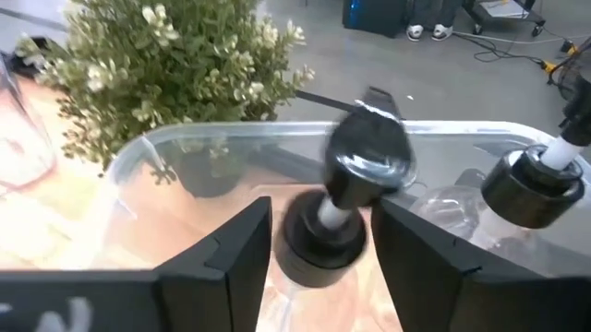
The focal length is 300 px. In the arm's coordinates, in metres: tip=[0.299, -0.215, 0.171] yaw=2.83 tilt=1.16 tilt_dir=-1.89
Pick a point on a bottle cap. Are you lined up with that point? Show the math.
Bottle cap: pixel (355, 166)
Spot straight below the gripper: (323, 214)
Offset right in the image ≈ 0.009 m
Offset up in the image ≈ 0.002 m
Image right, in the arm's axes = (cos(yaw), sin(yaw)) = (cos(2.83), sin(2.83)) = (-0.952, 0.307)
Image up, in the arm's axes = (-sin(yaw), cos(yaw)) = (-0.307, -0.952)
Move = offset right * image right + offset up * image up = 0.009 * (-0.952, 0.307) + 0.002 * (-0.307, -0.952) = (-0.009, 0.001) m
Target = tip + move = (0.299, -0.215) + (-0.009, 0.001) = (0.290, -0.214) m
Length of the move = sqrt((-0.009)^2 + 0.001^2) = 0.009 m
Lined up (within 0.02 m)? 0.009 < 0.02, so yes
